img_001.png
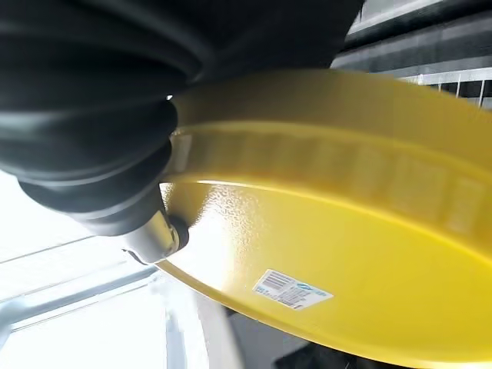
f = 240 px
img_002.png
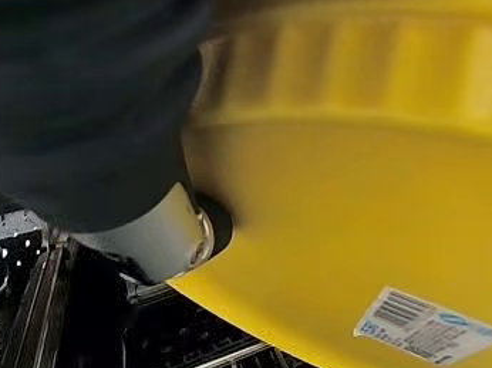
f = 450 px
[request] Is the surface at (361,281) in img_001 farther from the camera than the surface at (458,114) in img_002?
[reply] yes
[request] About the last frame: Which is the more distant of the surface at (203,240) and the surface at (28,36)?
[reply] surface at (203,240)
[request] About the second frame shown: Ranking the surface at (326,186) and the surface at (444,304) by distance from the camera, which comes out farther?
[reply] surface at (444,304)
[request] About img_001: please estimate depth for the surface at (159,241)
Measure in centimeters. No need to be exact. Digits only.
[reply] 10
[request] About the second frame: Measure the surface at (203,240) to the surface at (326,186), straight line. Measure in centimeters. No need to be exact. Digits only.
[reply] 3
